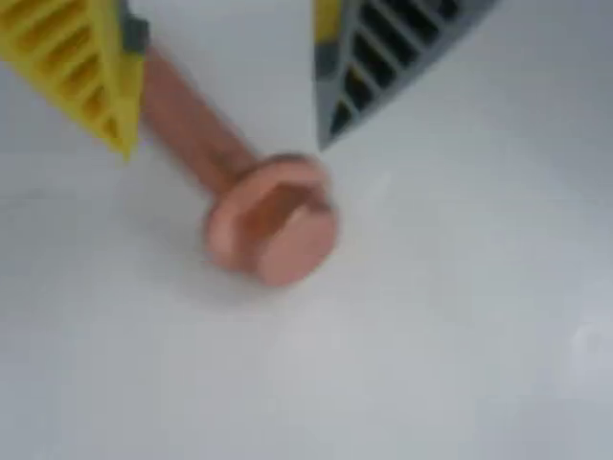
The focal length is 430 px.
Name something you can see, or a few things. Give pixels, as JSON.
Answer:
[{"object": "bolt", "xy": [270, 231]}]

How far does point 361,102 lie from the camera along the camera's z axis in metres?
0.083
